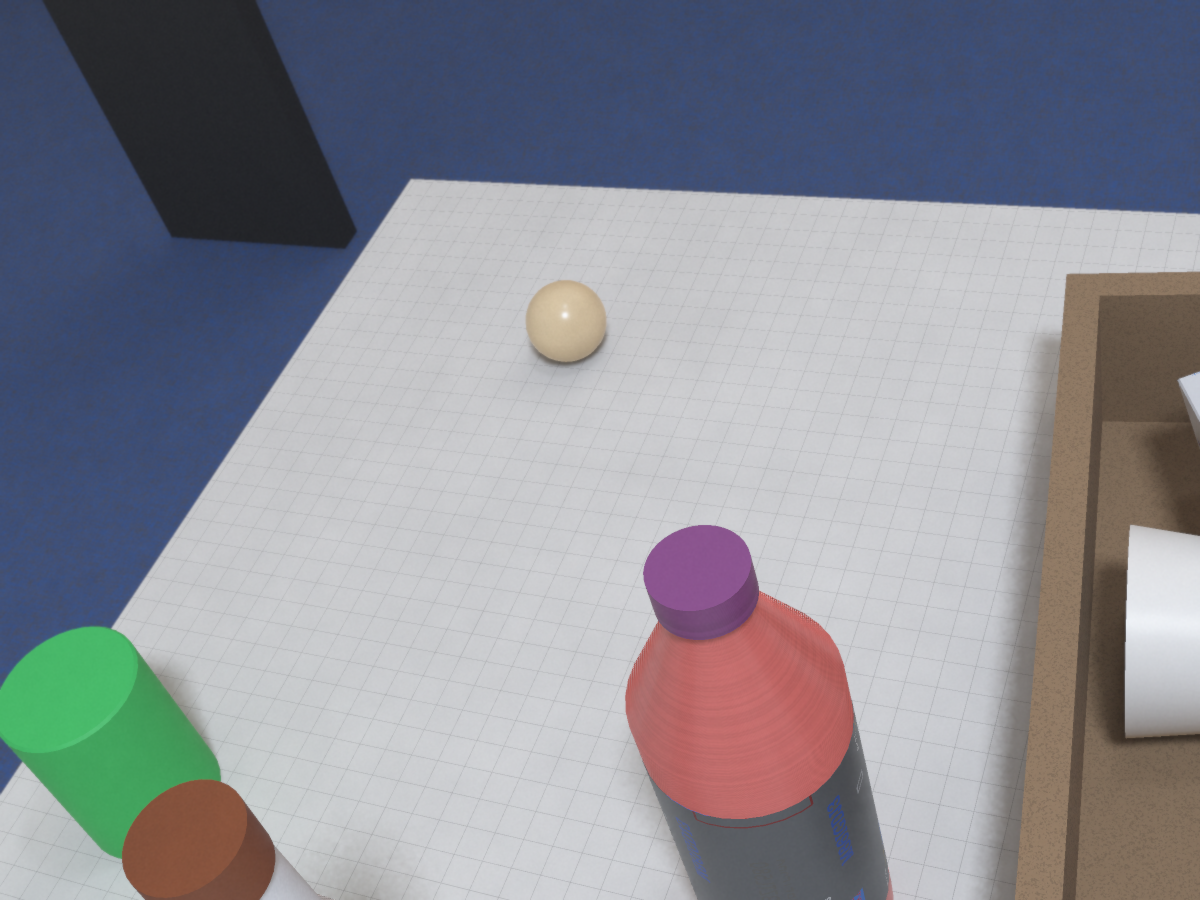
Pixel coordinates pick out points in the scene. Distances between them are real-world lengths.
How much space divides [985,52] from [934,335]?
1446 millimetres

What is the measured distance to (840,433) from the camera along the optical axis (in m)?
0.718

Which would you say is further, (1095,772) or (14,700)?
(14,700)

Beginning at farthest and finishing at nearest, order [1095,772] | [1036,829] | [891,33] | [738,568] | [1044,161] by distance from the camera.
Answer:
[891,33] → [1044,161] → [1095,772] → [1036,829] → [738,568]

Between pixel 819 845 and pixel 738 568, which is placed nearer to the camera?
pixel 738 568

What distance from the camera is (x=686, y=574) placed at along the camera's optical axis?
43.6cm

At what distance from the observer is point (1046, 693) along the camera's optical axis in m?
0.516

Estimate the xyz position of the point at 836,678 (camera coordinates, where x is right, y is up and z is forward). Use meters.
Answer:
(0.069, -0.066, 0.466)

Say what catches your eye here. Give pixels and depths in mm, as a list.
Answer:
- cylinder [99,730]: 594 mm
- ball [566,320]: 765 mm

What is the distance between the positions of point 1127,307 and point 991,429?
0.291 ft

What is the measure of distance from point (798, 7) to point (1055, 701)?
6.163 ft

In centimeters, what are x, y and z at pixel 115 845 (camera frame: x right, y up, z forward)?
(-19.3, -15.8, 64.0)

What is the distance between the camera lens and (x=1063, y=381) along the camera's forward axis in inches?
23.85

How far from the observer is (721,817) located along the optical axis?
1.538ft

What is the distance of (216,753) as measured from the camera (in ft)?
2.221

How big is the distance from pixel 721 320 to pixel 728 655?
14.46 inches

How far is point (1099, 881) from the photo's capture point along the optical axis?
21.42 inches

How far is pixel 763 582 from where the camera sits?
0.670 meters
